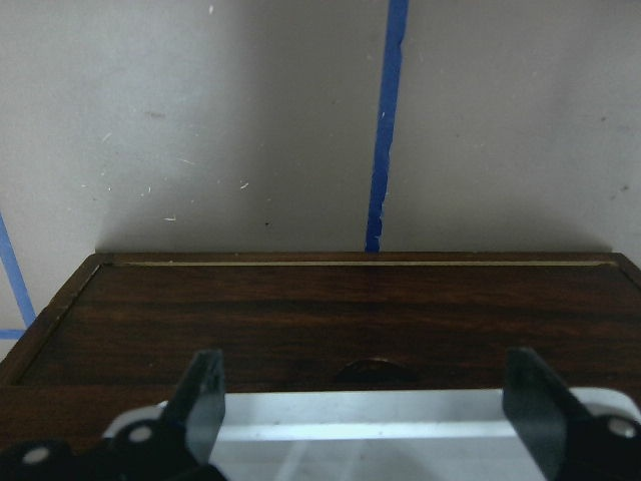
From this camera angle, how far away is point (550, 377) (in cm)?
12.0

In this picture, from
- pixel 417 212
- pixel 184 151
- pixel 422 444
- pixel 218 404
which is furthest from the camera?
pixel 417 212

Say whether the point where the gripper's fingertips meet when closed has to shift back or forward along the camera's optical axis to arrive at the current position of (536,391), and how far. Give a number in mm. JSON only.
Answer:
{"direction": "back", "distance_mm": 41}

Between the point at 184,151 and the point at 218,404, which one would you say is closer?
the point at 218,404

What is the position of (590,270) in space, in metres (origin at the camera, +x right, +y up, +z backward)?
(0.165, -0.020, -0.295)

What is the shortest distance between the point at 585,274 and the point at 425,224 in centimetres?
10.3

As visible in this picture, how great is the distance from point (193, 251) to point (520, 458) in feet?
0.713

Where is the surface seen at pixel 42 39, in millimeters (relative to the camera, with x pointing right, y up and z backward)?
(-147, 103, -240)

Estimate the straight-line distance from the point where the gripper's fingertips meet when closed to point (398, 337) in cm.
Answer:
8.8

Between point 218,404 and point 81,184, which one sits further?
point 81,184

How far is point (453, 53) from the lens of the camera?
24.7 centimetres

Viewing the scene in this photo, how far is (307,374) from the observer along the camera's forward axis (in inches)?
8.74

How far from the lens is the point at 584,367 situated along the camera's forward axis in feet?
0.736

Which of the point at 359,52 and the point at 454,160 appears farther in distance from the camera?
the point at 454,160

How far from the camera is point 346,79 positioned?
0.829ft

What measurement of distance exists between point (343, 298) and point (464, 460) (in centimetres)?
10.5

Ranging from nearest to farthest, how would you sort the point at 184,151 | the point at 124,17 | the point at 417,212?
the point at 124,17 → the point at 184,151 → the point at 417,212

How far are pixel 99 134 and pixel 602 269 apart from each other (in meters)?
0.315

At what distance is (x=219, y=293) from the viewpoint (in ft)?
0.895

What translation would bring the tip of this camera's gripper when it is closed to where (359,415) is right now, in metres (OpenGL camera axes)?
(0.001, -0.036, -0.038)

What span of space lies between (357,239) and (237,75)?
0.401ft

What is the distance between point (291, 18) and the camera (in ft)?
0.778

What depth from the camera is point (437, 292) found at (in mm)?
274

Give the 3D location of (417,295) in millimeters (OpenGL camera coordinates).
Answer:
(51, -33, -273)

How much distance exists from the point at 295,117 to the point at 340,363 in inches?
5.32

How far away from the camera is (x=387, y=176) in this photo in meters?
0.282

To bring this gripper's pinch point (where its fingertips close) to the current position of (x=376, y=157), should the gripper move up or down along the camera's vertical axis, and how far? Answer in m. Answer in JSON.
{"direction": "up", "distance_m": 0.086}
